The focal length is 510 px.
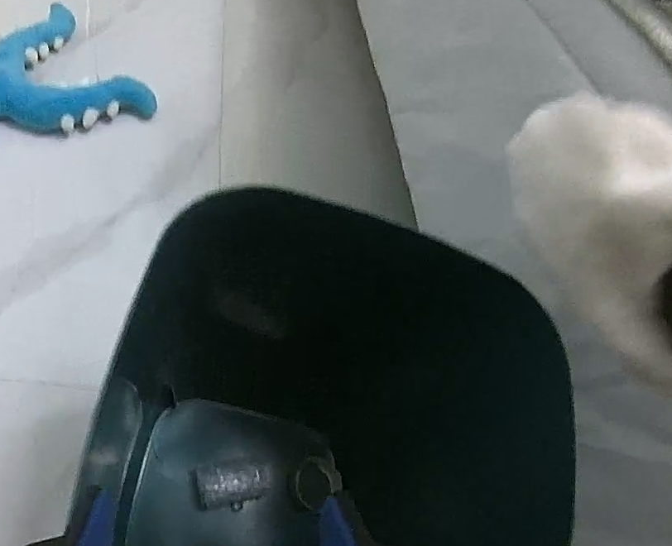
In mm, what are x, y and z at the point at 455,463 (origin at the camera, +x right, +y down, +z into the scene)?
(85, 122, 319)

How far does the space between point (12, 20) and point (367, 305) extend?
29.14 inches

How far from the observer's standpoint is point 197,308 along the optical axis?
0.281 meters

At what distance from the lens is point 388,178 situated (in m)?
0.699

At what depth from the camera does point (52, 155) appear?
1.709ft

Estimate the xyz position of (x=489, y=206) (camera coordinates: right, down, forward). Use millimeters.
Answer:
(104, -47, 331)

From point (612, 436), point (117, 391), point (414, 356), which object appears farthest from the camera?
point (414, 356)

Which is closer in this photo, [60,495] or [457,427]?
[457,427]

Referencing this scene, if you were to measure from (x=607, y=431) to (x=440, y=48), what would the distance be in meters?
0.325

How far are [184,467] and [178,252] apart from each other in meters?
0.272

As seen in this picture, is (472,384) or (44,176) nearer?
(472,384)

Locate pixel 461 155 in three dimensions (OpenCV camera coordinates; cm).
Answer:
(9.5, -8.9, 36.6)

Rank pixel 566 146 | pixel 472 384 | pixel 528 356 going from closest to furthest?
pixel 566 146 → pixel 528 356 → pixel 472 384

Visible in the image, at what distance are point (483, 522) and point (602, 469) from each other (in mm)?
94

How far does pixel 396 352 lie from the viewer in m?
0.344

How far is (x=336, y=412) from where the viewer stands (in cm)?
43.6

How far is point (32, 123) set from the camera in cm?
51.7

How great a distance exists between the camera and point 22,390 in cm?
38.7

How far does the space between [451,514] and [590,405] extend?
0.427 feet

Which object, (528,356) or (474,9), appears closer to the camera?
(528,356)

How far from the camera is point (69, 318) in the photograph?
43.8 cm

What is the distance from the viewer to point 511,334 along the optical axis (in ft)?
0.920

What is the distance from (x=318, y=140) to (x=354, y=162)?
2.24 inches
